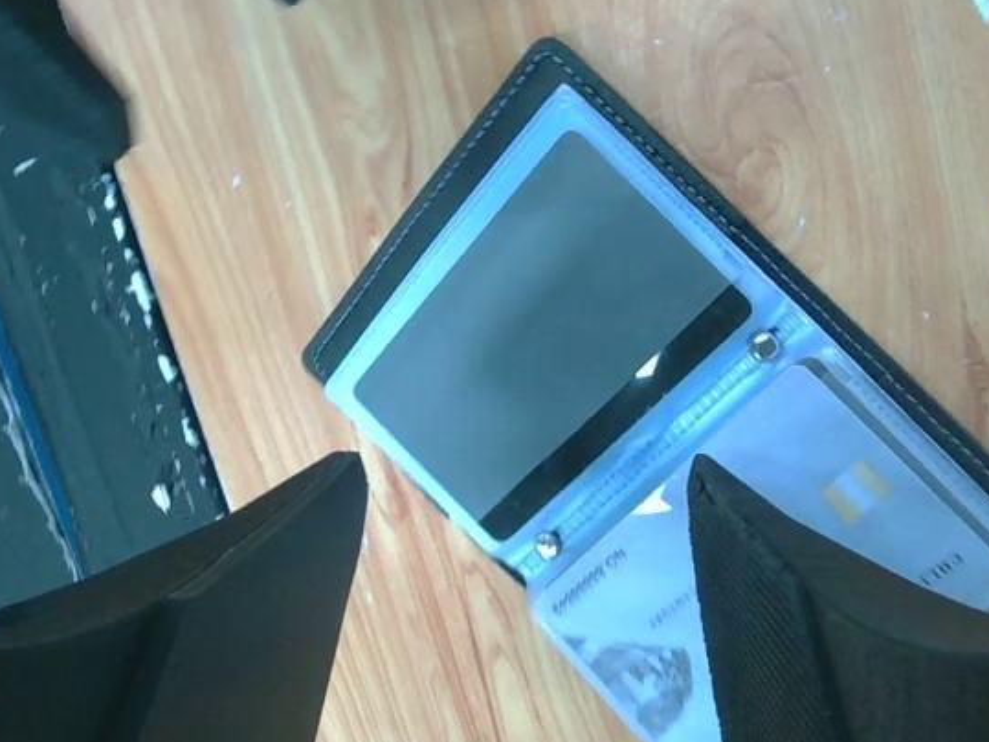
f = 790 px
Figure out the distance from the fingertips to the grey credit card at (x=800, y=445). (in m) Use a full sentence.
From the fingertips, the distance to the grey credit card at (x=800, y=445) comes to 0.057 m.
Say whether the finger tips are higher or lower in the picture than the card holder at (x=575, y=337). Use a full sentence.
The finger tips are lower in the picture.
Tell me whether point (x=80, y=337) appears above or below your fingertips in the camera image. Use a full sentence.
Point (x=80, y=337) appears above the fingertips in the camera image.
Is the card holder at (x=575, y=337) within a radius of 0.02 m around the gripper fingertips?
no
